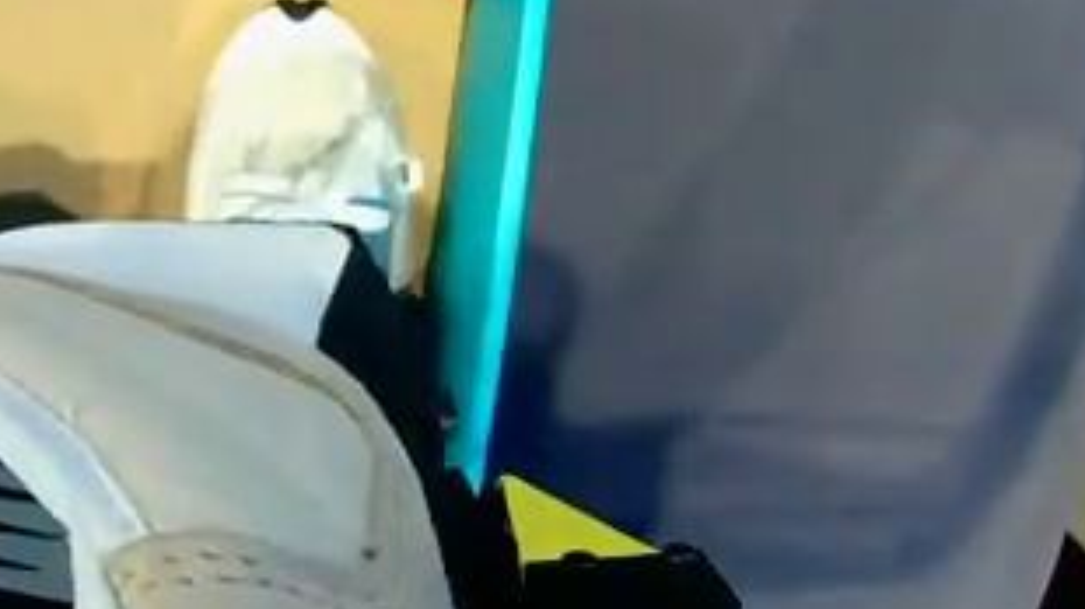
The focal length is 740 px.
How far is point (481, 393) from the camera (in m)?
0.248
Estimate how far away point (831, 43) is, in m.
0.419
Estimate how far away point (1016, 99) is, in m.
0.445
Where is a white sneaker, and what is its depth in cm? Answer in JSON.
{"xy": [299, 138], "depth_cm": 30.0}
